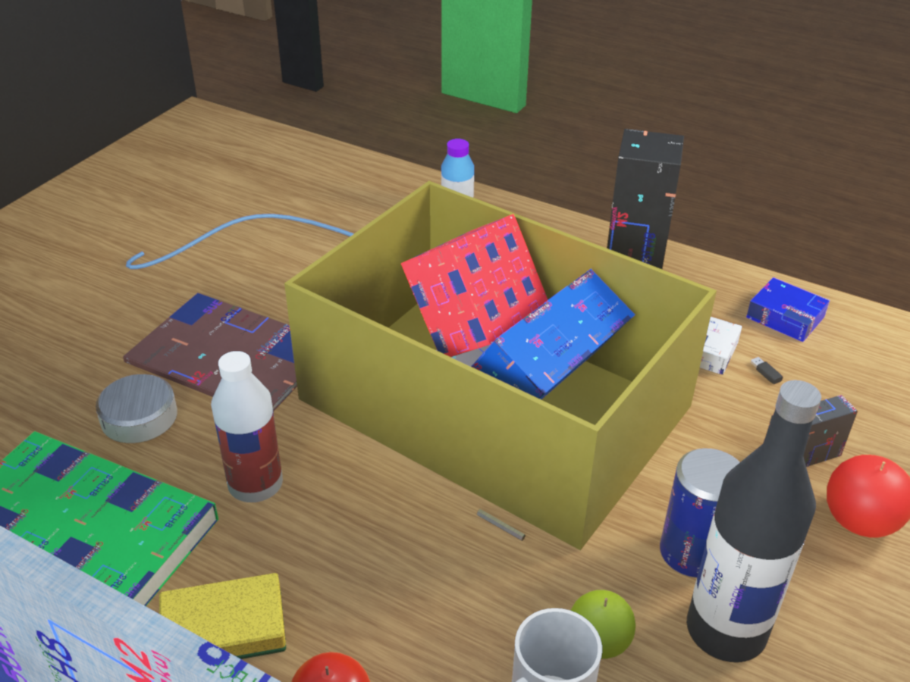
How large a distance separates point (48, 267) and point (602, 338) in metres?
0.779

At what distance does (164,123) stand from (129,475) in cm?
83.3

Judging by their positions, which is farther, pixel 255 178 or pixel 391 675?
pixel 255 178

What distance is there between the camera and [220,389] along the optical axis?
3.241ft

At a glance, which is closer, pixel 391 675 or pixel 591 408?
pixel 391 675

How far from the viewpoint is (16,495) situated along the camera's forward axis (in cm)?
103.4

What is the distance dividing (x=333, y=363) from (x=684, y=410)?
406mm

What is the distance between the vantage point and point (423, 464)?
110.4 centimetres

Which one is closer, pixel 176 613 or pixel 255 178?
pixel 176 613

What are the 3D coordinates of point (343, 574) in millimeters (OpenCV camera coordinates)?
(-110, 230, 994)

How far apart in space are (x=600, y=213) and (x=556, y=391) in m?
1.926

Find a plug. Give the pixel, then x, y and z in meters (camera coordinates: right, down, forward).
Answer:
[767,370], at (0.377, 0.036, 1.218)

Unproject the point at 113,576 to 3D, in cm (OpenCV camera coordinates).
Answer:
(-32.4, 22.3, 95.8)

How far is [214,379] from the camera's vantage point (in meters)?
1.197

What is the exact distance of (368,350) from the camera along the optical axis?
1.051m

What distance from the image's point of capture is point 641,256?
130.3 centimetres

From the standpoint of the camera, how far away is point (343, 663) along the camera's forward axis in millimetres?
850

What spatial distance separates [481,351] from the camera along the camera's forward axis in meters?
1.131
